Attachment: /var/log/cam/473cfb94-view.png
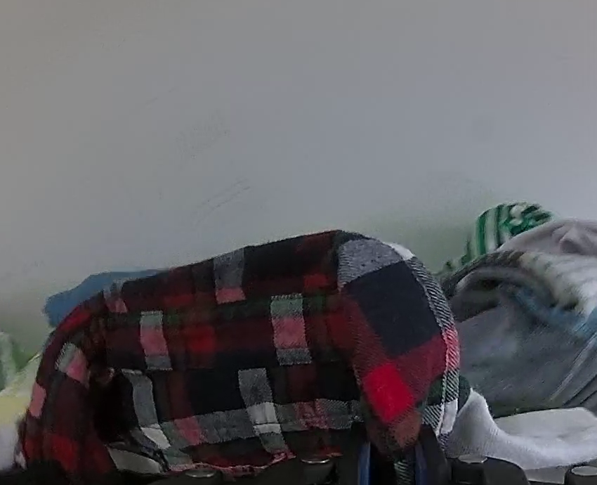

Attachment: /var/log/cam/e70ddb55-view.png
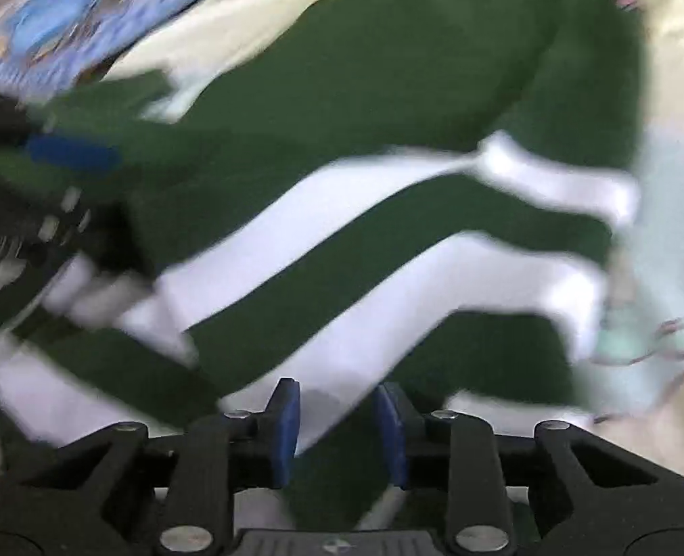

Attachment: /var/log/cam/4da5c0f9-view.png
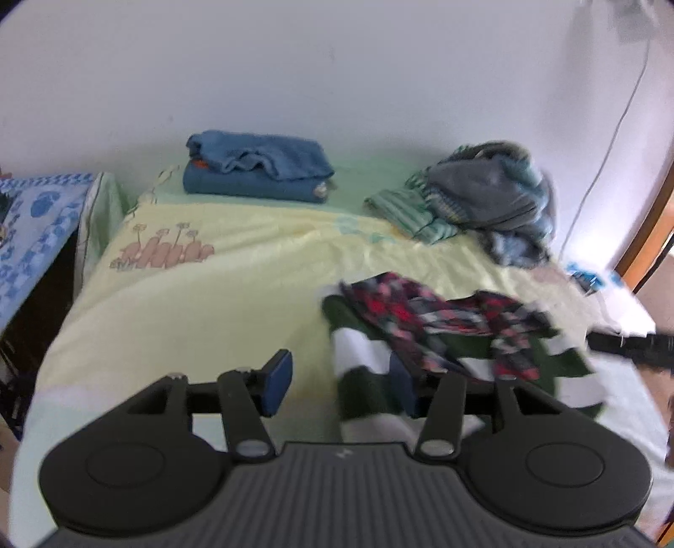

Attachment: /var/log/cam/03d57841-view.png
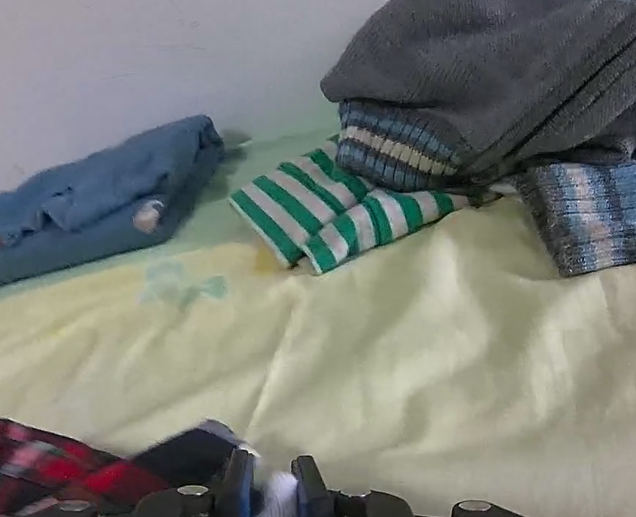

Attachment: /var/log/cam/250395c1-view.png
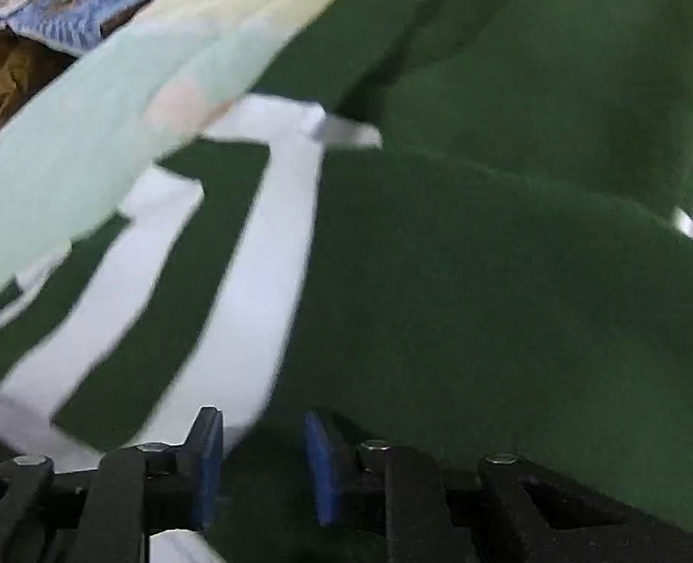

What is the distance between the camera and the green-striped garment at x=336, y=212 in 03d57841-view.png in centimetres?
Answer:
I'd say 32.5 cm.
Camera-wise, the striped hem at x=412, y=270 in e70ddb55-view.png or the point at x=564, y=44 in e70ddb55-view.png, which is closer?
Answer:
That's the striped hem at x=412, y=270 in e70ddb55-view.png.
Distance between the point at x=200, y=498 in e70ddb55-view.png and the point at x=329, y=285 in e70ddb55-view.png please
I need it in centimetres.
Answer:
Estimated: 12.4 cm.
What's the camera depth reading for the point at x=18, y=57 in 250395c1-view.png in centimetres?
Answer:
Somewhere near 113.0 cm.
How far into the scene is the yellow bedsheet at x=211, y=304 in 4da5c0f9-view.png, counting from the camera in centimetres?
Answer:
Around 28.8 cm.
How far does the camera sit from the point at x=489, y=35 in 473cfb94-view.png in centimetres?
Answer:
Estimated at 52.5 cm.
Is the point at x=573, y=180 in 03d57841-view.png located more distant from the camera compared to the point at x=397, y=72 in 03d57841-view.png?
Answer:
No.
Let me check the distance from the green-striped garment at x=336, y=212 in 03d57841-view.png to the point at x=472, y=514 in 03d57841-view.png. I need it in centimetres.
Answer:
approx 25.1 cm
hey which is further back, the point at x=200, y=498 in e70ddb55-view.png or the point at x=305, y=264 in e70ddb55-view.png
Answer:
I'd go with the point at x=305, y=264 in e70ddb55-view.png.
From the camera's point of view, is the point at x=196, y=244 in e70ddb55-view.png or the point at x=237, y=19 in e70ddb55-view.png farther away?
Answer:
Looks like the point at x=237, y=19 in e70ddb55-view.png.
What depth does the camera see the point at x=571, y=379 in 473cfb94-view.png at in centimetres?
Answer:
35.7 cm from the camera.
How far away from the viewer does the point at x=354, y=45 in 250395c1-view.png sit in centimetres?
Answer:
25.3 cm or so.
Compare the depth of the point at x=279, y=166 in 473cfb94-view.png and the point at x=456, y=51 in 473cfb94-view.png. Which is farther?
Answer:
It would be the point at x=279, y=166 in 473cfb94-view.png.
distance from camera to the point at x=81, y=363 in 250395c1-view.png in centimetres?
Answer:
About 19.1 cm from the camera.
